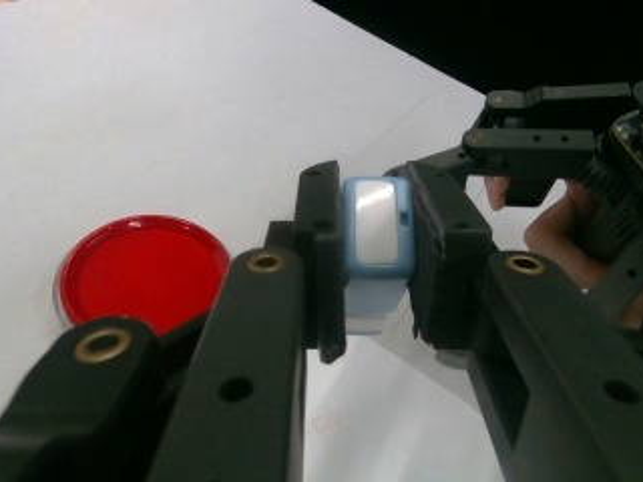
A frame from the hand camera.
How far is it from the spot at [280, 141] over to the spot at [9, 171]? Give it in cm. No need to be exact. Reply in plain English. Measured point to point, the spot at [280, 141] and the spot at [9, 171] are 16 cm apart.
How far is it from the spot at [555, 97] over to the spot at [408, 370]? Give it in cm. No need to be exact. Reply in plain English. Measured point to point, the spot at [555, 97] and the spot at [408, 370] are 15 cm apart.
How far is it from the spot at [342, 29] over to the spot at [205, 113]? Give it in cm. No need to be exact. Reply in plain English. Measured point to point, the spot at [342, 29] and the spot at [205, 113] are 23 cm apart.
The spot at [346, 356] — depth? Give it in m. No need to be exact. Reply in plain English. Along the camera's viewing axis, the spot at [346, 356] is 0.22 m out.
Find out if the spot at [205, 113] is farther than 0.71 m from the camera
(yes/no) No.
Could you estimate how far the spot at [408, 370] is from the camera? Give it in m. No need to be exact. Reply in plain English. The spot at [408, 370] has a depth from the camera of 0.23 m.
